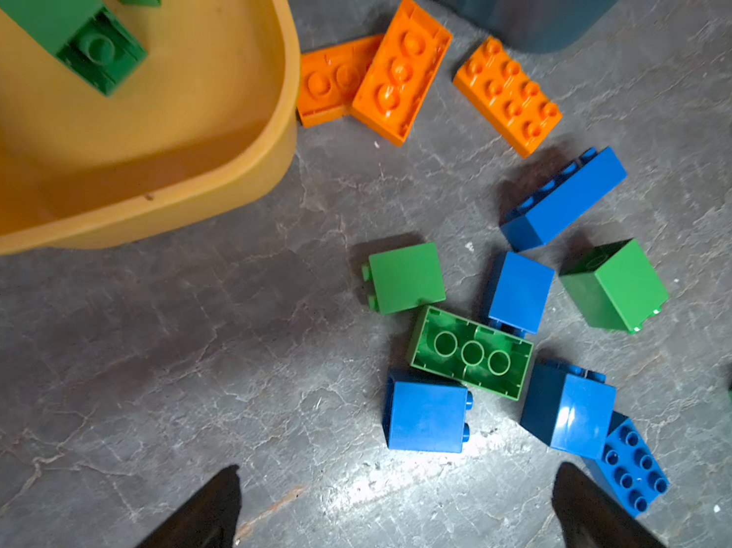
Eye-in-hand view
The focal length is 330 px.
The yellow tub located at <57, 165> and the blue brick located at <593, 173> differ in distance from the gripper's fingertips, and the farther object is the yellow tub.
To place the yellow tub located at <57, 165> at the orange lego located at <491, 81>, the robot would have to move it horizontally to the right in the image.
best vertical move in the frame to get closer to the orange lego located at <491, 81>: up
